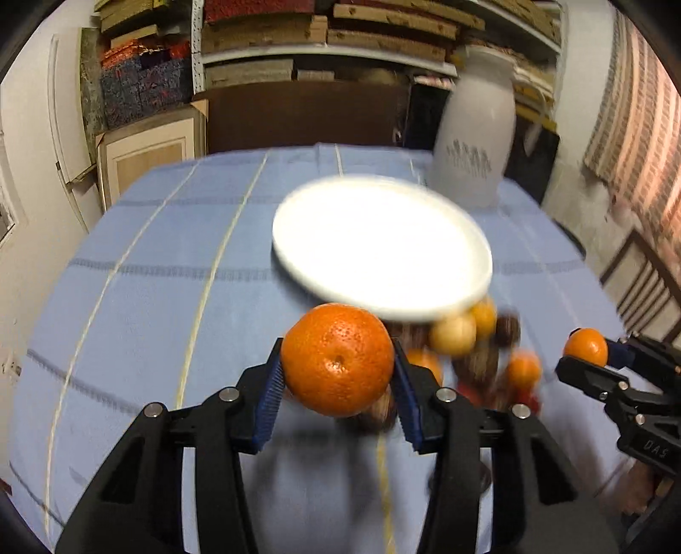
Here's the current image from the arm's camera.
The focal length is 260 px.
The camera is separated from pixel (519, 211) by 43.7 centimetres.
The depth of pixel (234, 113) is 88.8 centimetres.
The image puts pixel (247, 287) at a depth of 25.8 centimetres.
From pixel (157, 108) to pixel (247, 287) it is 128.4 centimetres.
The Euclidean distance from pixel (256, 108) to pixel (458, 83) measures 88.4 centimetres.
